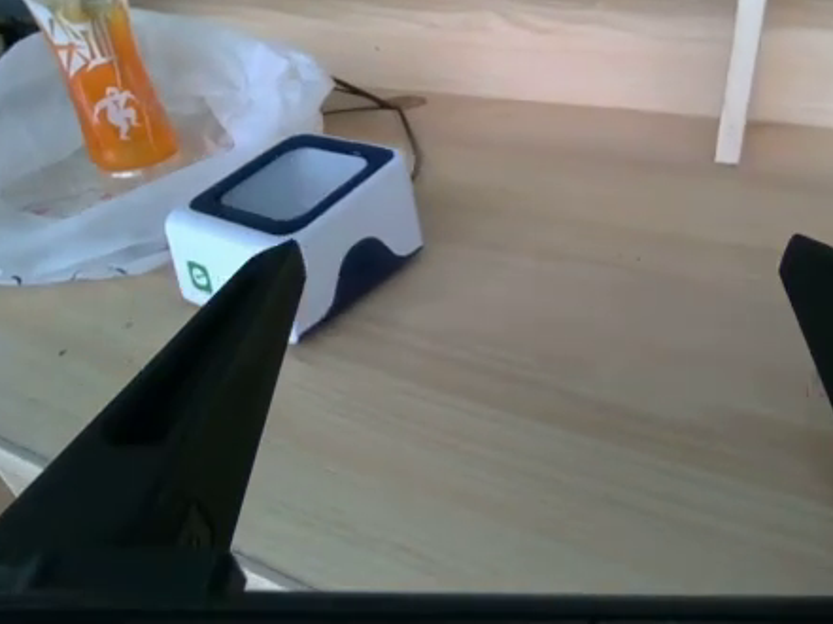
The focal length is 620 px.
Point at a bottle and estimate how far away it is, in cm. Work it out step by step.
Position in the image: (57, 2)
Edge pixels: (59, 65), (133, 32)
Apparent span = √((133 − 59)² + (65 − 32)²) = 81 px
Actual span ≈ 5.9 cm
Distance from the camera = focal length × actual span ÷ apparent span = 620 × 5.9 ÷ 81 = 45.2 cm
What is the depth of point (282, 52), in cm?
56.4
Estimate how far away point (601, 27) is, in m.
0.576
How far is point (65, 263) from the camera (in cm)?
38.5
